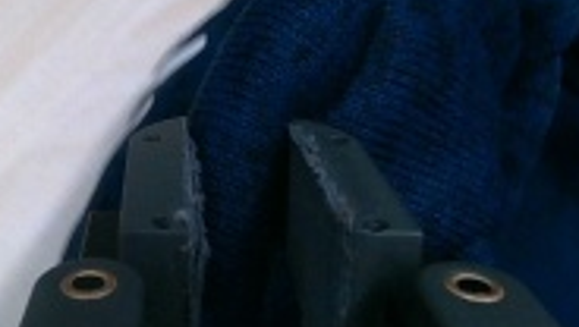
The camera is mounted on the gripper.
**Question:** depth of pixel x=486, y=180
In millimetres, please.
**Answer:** 110

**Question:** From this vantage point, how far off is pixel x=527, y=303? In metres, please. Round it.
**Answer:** 0.07

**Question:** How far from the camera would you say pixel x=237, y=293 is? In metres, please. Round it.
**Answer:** 0.10

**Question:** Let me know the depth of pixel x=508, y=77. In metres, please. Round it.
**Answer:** 0.13

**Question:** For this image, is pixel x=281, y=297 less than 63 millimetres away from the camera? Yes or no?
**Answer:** No.

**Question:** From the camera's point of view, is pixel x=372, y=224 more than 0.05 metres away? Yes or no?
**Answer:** Yes.

